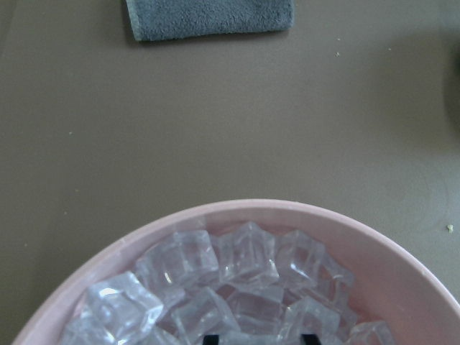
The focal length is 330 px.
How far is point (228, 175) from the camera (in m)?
0.23
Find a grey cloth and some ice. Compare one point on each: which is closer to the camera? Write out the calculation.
Grey cloth: at (157, 19), depth ≈ 23.7 cm
Ice: at (206, 315), depth ≈ 16.2 cm
Compare the depths: 16.2 < 23.7
Closer: ice
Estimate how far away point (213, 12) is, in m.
0.24
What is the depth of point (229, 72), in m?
0.25
